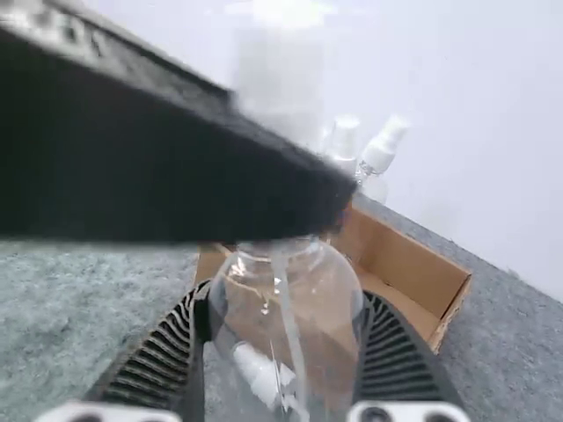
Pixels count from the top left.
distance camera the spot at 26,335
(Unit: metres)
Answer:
About 0.238 m
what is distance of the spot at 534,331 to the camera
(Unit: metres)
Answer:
About 0.365 m
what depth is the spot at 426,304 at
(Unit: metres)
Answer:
About 0.345 m
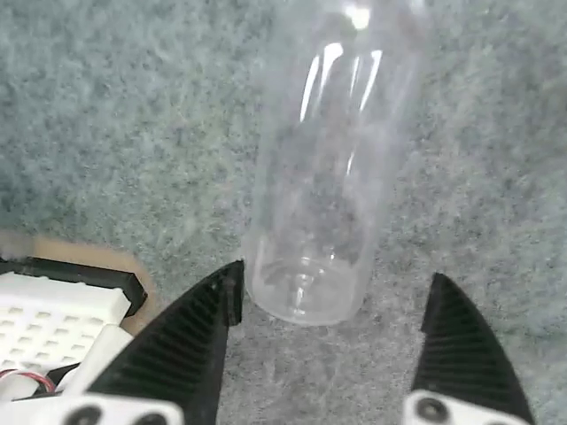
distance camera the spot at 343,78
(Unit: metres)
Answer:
About 0.141 m
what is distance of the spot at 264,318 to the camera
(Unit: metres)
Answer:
About 0.185 m
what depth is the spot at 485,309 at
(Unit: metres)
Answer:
About 0.184 m
